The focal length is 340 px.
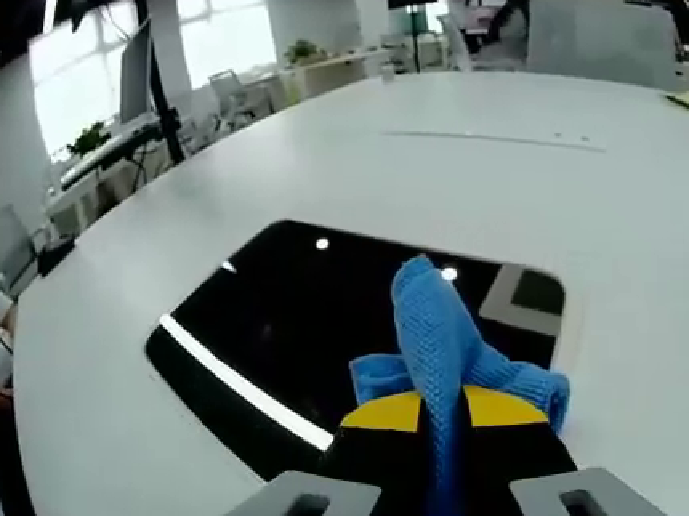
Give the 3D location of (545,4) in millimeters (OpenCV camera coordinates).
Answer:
(534, -753, 647)

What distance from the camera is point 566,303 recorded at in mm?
141

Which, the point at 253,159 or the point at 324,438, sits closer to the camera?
the point at 324,438

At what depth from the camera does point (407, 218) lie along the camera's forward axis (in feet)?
0.819

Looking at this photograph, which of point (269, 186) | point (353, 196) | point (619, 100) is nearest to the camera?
point (353, 196)

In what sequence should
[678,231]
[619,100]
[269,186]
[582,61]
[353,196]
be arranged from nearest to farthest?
[678,231] < [353,196] < [269,186] < [619,100] < [582,61]

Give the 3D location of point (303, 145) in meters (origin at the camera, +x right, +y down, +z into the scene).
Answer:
(-0.067, -0.168, 0.491)

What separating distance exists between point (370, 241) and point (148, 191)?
1.715 ft

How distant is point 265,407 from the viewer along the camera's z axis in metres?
0.145

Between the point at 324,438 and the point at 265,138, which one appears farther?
the point at 265,138

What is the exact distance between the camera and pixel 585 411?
0.330 ft

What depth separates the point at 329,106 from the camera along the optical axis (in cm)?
72.6

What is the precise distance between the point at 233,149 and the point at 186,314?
46.5 centimetres

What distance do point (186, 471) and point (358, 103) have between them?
71.3 centimetres

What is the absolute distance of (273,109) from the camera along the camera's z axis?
4240 mm

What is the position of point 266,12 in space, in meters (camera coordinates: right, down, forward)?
(-1.578, -3.984, 4.477)

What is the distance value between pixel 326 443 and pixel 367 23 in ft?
21.714

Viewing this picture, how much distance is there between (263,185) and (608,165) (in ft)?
1.242

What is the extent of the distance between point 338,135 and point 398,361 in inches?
16.79

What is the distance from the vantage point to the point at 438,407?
0.309 ft

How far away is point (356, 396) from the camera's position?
131mm

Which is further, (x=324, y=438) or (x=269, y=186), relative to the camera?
(x=269, y=186)

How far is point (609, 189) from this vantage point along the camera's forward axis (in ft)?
0.700
